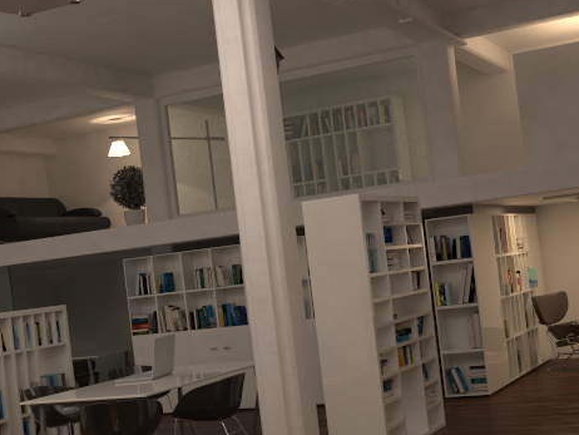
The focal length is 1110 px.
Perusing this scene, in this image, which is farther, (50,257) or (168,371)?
(50,257)

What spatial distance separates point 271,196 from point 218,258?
7212 mm

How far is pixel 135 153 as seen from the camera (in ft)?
73.7

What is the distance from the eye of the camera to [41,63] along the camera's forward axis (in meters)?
15.0

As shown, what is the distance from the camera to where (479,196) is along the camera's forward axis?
48.2ft

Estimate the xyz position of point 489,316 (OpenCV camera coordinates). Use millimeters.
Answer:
(2766, 1378, 15515)

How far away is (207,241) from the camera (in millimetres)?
17370

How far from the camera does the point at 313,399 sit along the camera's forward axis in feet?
33.1

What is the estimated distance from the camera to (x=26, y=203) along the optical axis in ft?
71.3

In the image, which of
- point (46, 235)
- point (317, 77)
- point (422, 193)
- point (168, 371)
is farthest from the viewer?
point (46, 235)

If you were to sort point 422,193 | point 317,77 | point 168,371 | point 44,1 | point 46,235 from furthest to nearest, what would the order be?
1. point 46,235
2. point 317,77
3. point 422,193
4. point 168,371
5. point 44,1

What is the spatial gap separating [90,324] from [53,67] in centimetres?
883

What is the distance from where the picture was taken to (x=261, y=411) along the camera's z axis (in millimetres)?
9946

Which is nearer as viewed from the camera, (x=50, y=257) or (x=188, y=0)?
(x=188, y=0)

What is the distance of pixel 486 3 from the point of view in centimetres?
1545

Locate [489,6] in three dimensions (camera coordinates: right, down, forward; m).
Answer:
(2.73, -2.88, 15.55)

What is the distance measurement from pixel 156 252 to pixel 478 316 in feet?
17.7

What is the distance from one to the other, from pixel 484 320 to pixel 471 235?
118cm

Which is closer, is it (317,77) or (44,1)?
(44,1)

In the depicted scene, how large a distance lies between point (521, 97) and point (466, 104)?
380cm

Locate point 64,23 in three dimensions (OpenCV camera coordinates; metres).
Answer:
(-2.75, -2.37, 13.57)

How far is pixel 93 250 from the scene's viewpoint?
17.1 m

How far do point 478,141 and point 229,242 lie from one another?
5152 mm
